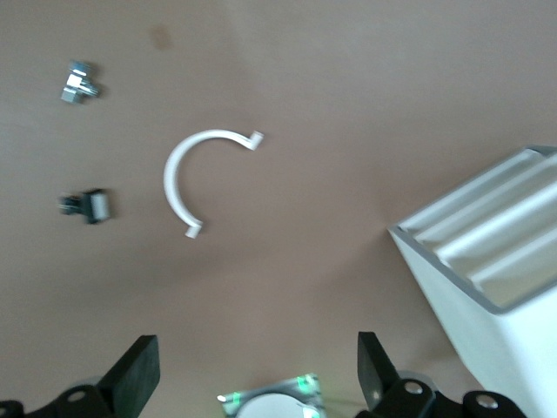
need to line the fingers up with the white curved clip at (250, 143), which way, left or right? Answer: left
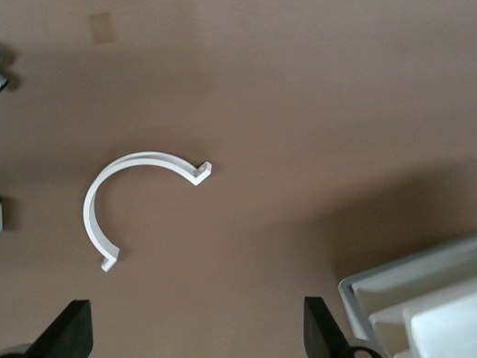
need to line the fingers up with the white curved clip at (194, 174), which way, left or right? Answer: left
